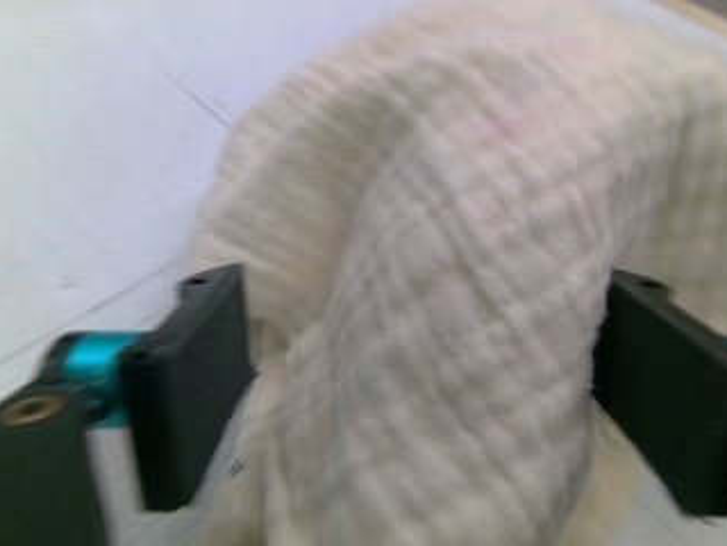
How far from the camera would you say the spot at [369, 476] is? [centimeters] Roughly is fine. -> Around 7 centimeters
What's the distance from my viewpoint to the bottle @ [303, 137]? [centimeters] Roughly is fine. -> Not visible
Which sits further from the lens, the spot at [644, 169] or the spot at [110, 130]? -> The spot at [110, 130]
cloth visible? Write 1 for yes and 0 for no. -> 1
